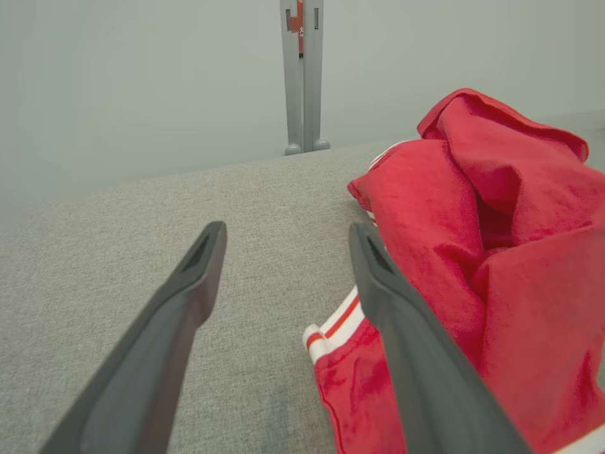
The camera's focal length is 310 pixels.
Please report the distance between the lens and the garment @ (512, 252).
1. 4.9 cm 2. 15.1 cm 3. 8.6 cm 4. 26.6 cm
2. 15.1 cm
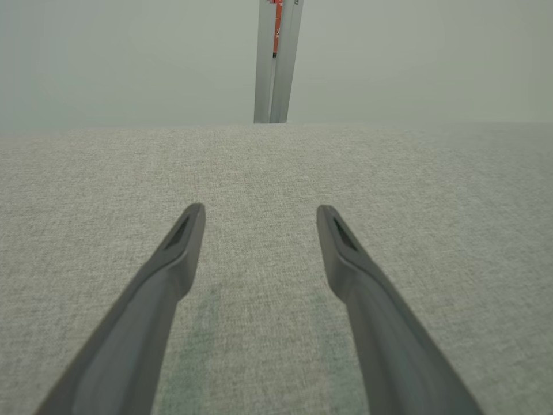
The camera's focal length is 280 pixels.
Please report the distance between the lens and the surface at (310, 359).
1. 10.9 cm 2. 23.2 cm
1. 10.9 cm
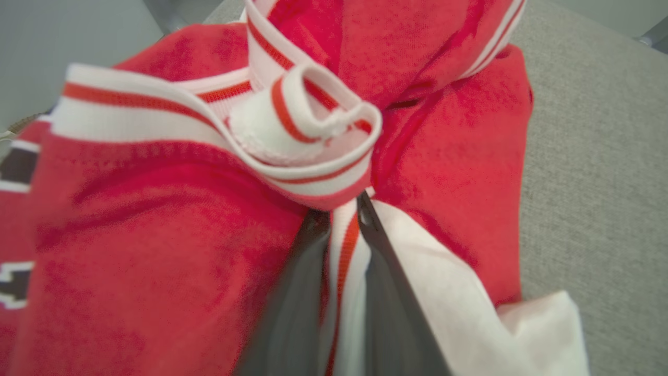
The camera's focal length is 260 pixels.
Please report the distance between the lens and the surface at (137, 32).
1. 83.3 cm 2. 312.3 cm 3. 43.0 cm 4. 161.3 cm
3. 43.0 cm
